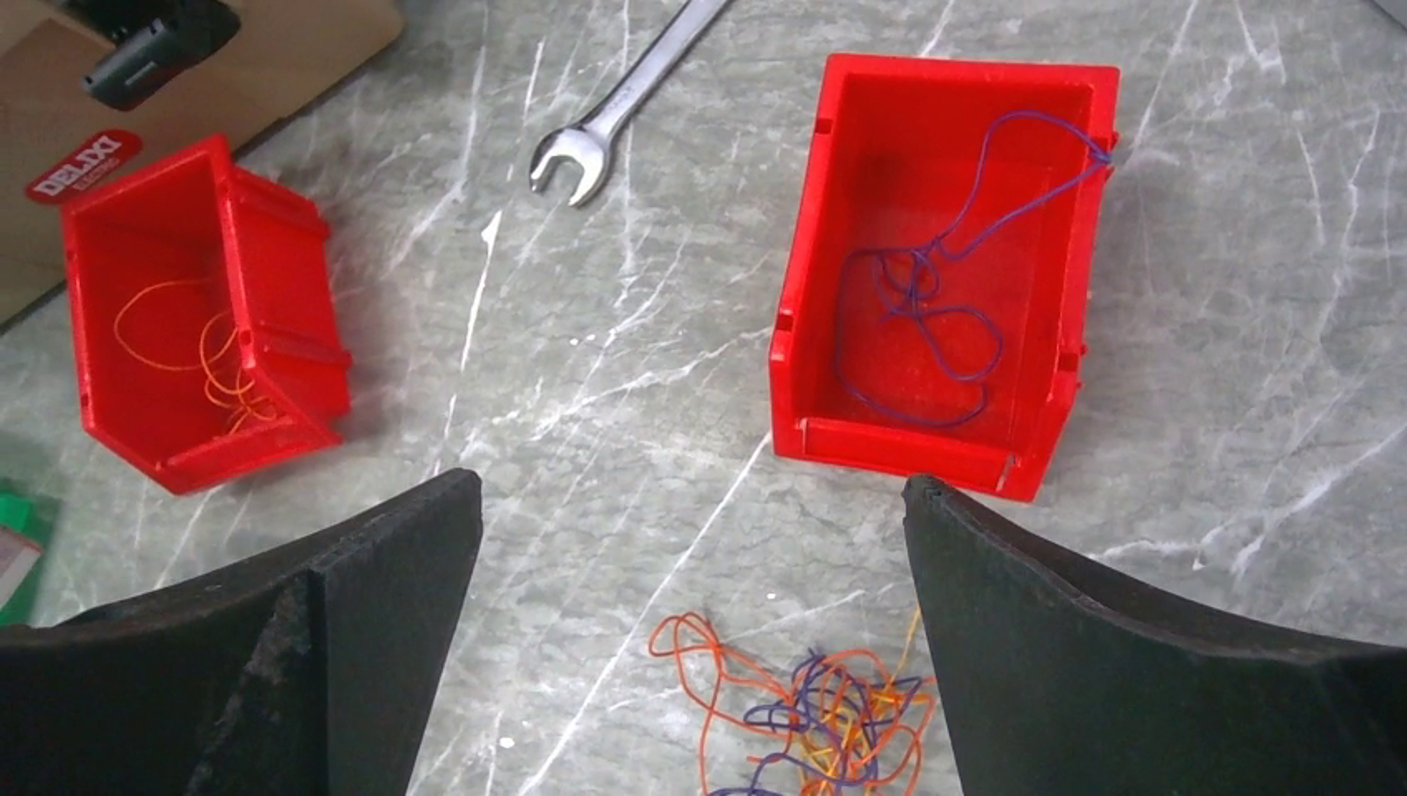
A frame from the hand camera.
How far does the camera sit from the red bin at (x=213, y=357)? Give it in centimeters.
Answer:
46.8 centimeters
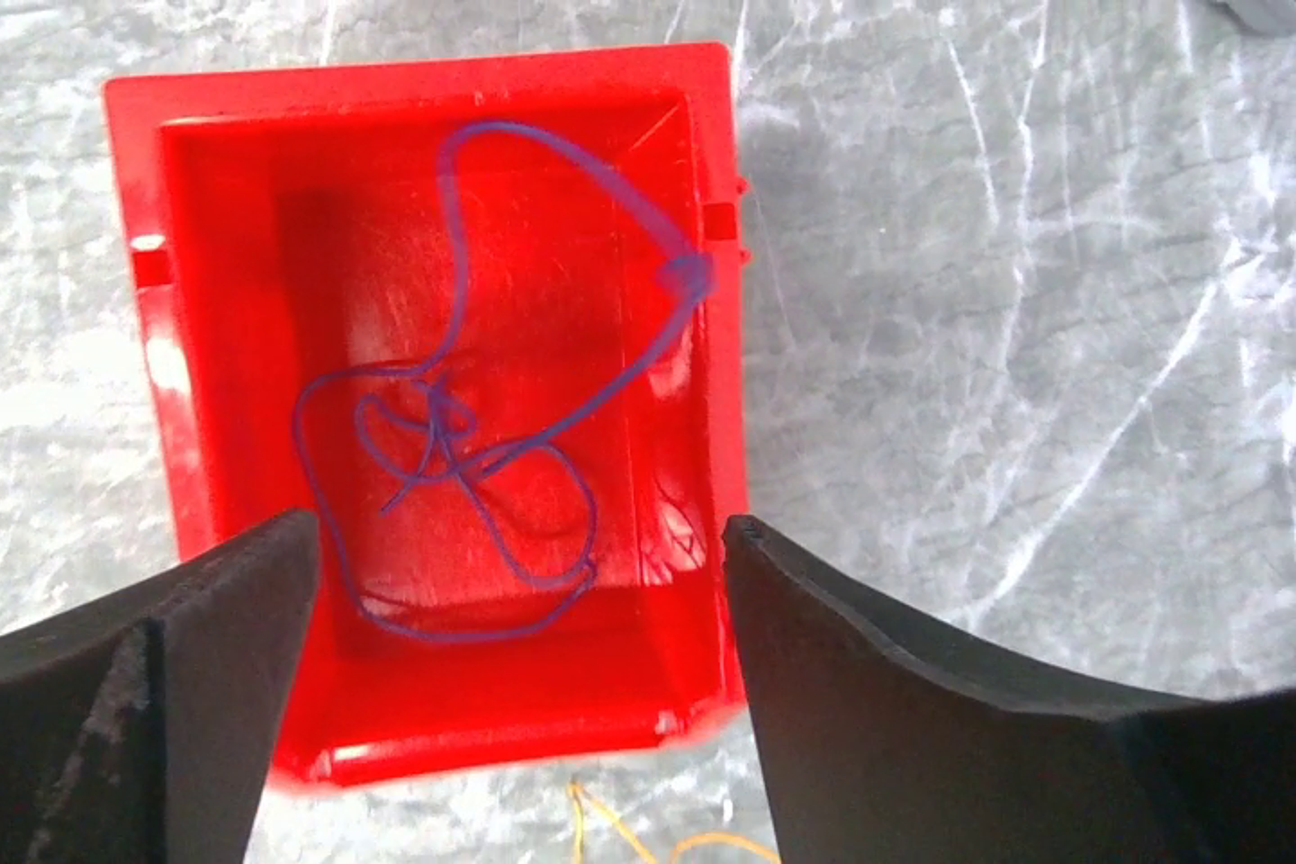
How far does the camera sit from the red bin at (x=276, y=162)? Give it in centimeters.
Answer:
17.4 centimeters
